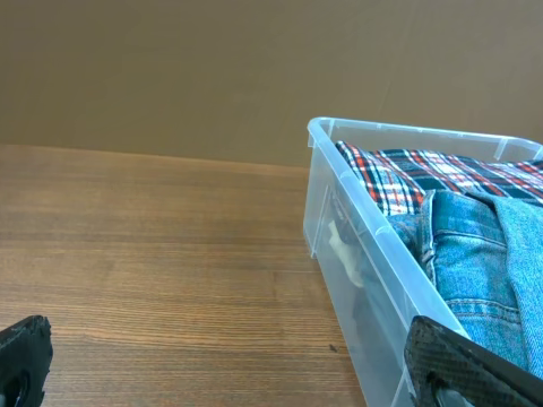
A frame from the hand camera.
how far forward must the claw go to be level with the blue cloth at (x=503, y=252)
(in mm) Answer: 109
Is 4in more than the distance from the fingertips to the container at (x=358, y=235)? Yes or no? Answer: no
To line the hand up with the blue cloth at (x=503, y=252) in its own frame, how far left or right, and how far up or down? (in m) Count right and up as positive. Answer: (0.161, -0.047)
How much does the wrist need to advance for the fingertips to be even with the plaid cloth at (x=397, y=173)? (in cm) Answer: 23.8
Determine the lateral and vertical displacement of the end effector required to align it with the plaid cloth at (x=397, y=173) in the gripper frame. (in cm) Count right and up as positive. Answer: (15.0, -4.8)
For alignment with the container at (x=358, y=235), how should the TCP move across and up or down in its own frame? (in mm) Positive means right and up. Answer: (90, -61)
